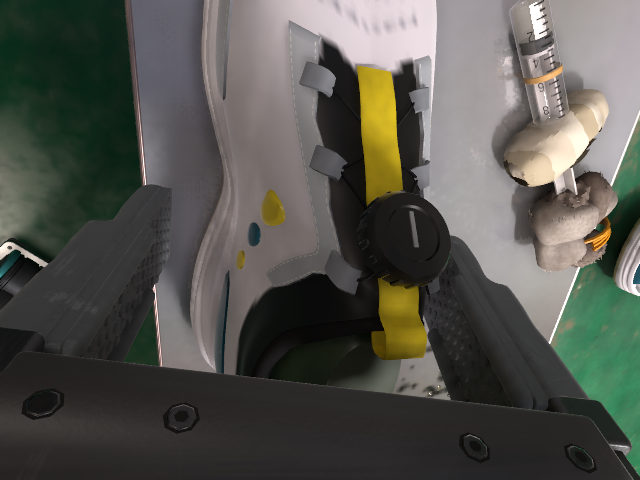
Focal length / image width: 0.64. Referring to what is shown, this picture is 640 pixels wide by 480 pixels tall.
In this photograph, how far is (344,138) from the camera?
111 millimetres

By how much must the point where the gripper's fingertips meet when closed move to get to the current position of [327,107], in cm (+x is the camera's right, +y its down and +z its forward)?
(0.8, -3.8, -4.1)

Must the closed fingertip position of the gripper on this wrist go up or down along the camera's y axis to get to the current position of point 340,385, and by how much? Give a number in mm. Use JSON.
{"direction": "down", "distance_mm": 38}

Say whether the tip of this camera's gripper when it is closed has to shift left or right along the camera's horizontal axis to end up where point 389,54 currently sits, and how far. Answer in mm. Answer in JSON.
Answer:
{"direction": "right", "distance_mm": 26}

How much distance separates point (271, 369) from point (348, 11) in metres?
0.108

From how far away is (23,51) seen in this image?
745 mm

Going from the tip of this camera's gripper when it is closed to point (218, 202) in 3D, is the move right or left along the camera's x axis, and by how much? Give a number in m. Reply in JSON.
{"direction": "left", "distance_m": 0.039}

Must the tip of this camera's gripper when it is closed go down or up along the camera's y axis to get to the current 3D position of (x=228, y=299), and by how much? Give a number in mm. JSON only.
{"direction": "down", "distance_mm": 21}

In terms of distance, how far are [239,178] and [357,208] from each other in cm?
5.8

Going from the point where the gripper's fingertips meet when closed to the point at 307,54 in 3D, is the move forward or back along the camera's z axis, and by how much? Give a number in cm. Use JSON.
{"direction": "back", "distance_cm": 4.1}

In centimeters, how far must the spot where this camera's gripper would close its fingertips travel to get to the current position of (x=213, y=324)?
5.5

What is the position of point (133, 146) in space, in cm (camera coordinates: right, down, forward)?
(-39.0, -19.5, 86.7)

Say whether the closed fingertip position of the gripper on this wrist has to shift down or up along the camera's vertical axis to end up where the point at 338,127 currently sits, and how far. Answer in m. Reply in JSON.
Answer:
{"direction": "up", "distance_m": 0.032}

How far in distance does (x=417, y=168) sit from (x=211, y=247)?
9.7 cm

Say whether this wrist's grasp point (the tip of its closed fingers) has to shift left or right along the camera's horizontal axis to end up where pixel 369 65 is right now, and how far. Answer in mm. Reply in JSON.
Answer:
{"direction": "right", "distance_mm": 20}

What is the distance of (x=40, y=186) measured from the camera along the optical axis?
844 mm

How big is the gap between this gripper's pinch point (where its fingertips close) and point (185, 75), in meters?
0.082

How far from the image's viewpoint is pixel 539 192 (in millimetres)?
250

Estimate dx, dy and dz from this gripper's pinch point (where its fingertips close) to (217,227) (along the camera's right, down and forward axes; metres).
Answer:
(-0.037, -0.007, 0.021)

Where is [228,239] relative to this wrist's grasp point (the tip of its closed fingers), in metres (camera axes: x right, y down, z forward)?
(-0.030, -0.002, 0.011)
